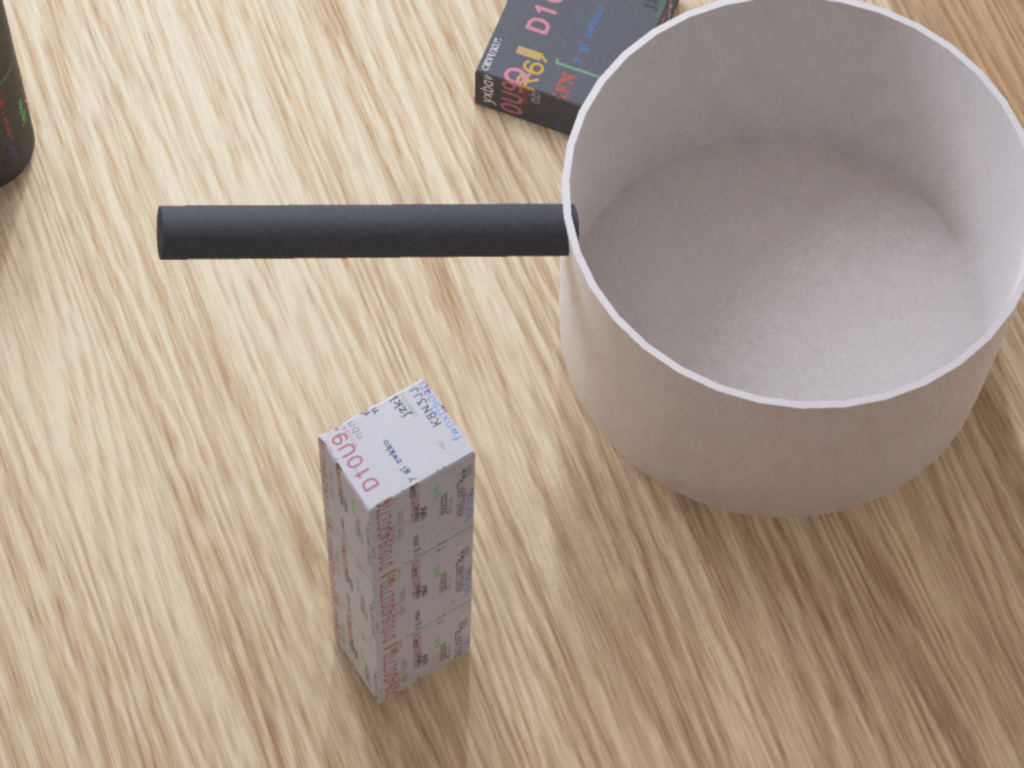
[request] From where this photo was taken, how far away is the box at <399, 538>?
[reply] Approx. 109 centimetres
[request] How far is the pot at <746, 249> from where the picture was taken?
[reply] Approx. 133 centimetres
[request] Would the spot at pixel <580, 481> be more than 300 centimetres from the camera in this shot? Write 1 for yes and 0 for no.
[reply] 0
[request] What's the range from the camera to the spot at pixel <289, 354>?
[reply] Approx. 130 centimetres
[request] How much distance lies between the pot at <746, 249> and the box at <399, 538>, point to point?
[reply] Approx. 30 centimetres
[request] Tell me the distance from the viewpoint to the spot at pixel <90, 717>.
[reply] Approx. 122 centimetres
